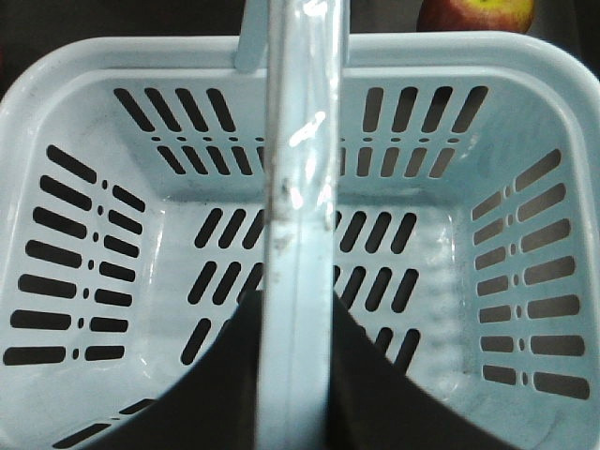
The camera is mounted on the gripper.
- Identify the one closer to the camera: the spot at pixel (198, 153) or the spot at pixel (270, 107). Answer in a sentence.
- Of the spot at pixel (198, 153) and the spot at pixel (270, 107), the lower depth value goes to the spot at pixel (270, 107).
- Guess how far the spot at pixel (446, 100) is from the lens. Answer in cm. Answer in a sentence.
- Relative to the camera, the spot at pixel (446, 100) sits at a depth of 23.9 cm.
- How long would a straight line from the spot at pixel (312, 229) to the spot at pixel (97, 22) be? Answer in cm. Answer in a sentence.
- A straight line from the spot at pixel (312, 229) to the spot at pixel (97, 22) would be 42.8 cm long.
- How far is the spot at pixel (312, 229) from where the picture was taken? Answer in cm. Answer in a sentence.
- The distance between the lens and the spot at pixel (312, 229) is 8.5 cm.
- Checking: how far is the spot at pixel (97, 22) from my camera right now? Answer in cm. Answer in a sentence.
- From the lens, the spot at pixel (97, 22) is about 43.2 cm away.
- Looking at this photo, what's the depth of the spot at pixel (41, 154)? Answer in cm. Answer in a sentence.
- From the lens, the spot at pixel (41, 154) is about 23.6 cm away.
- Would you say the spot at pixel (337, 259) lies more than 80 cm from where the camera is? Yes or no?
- no
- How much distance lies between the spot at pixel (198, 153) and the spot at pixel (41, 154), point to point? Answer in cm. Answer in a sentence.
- distance from the spot at pixel (198, 153) to the spot at pixel (41, 154) is roughly 9.0 cm
